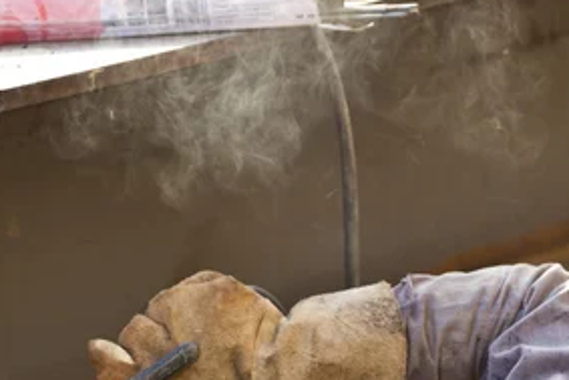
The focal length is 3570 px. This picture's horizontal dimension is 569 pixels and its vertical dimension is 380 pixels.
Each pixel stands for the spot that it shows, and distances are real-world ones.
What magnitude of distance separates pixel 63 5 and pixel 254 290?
723mm

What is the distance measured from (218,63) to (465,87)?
1267 millimetres

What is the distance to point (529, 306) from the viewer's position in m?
5.64

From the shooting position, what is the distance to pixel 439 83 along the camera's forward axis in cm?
745

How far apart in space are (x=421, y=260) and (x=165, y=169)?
4.01 feet

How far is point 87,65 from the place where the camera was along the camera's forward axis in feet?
18.3

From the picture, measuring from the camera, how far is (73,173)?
6156 mm

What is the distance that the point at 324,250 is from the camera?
7.12 metres

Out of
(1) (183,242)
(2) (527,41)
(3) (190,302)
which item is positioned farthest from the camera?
(2) (527,41)

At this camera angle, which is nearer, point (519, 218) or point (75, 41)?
point (75, 41)

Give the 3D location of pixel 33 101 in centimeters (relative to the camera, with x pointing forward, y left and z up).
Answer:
(536, 38, 13)

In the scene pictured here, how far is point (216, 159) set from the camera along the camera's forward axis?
6607 millimetres

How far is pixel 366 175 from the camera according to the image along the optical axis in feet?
23.9

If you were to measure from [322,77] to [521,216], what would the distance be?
1.26m

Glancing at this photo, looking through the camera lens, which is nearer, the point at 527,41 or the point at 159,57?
the point at 159,57

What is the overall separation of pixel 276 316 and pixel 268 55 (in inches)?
40.9

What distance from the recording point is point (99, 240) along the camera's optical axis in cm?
627

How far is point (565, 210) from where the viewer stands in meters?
8.15

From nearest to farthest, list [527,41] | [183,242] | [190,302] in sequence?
[190,302] < [183,242] < [527,41]

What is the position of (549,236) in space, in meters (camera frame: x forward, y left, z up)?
(8.10, -0.60, -0.10)

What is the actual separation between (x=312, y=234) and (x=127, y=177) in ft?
2.70

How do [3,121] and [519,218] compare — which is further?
[519,218]

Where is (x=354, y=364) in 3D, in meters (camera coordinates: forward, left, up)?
(5.58, -0.11, -0.27)
